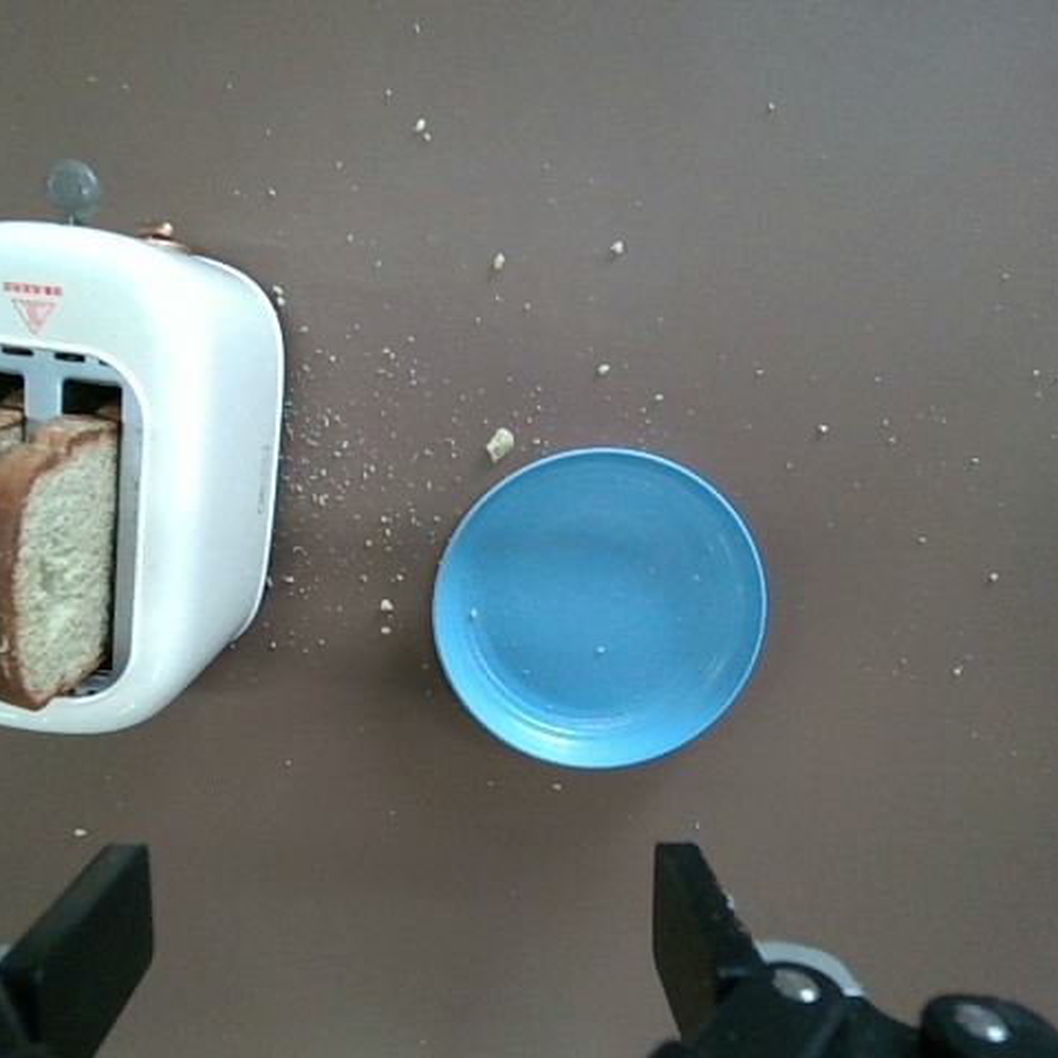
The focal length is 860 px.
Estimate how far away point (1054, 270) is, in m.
0.48
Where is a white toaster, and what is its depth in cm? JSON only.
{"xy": [78, 314], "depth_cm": 34.2}
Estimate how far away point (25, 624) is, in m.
0.30
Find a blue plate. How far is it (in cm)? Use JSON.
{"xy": [600, 583], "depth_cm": 52.2}
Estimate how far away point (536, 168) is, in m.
0.48
